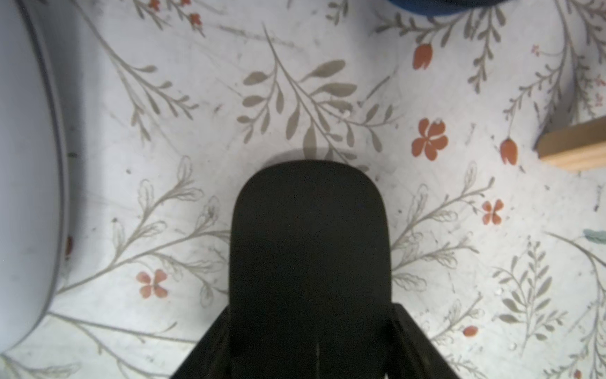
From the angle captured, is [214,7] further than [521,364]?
No

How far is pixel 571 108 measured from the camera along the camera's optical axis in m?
0.101

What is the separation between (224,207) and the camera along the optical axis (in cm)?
9.2

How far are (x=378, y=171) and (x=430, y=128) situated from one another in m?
0.028

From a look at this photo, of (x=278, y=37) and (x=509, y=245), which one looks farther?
(x=509, y=245)

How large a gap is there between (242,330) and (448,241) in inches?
3.63

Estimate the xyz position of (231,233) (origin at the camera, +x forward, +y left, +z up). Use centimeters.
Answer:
(8.6, 2.5, -1.5)

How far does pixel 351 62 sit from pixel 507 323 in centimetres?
13.8

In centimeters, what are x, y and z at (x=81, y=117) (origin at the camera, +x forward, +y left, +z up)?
(8.3, 7.6, 2.3)

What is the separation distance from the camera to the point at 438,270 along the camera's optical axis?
106 mm

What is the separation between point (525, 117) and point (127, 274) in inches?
6.91

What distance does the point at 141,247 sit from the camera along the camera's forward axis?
92mm

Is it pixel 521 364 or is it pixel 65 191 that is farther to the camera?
pixel 521 364

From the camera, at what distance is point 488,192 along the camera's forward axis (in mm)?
103

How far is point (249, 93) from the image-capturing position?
0.087 m

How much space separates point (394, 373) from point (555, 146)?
10.8 cm

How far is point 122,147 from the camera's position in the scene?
0.280ft

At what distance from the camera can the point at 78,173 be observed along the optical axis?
8.5 cm

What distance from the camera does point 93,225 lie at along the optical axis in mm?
89

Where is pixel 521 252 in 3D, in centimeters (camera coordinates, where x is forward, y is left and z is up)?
(11.0, -10.5, -2.8)

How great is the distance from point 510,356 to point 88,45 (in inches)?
8.66
